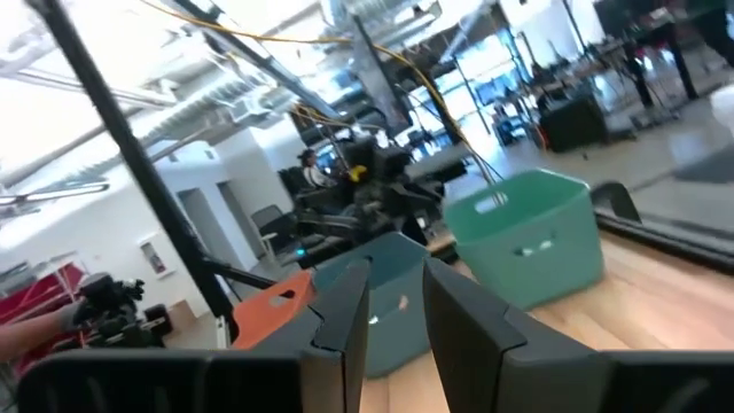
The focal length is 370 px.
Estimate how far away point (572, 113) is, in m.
4.28
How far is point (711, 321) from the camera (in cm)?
34.2
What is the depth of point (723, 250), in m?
0.40
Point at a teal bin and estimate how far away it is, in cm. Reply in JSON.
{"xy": [539, 199], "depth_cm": 65.9}
